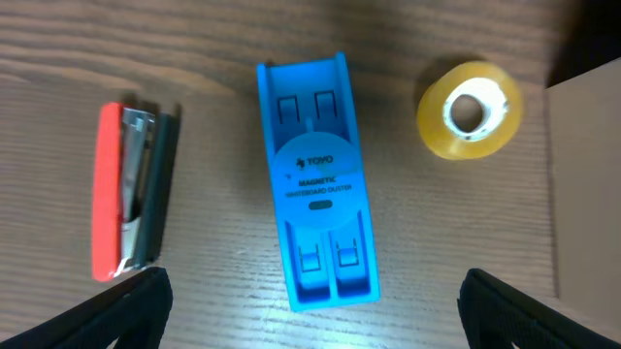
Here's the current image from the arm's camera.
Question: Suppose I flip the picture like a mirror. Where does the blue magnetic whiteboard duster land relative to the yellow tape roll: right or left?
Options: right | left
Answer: right

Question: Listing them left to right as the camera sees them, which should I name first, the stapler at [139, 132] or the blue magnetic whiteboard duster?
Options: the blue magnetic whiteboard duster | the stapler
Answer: the stapler

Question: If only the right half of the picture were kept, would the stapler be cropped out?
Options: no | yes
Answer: yes

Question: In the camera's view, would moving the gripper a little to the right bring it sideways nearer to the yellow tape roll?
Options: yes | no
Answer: yes

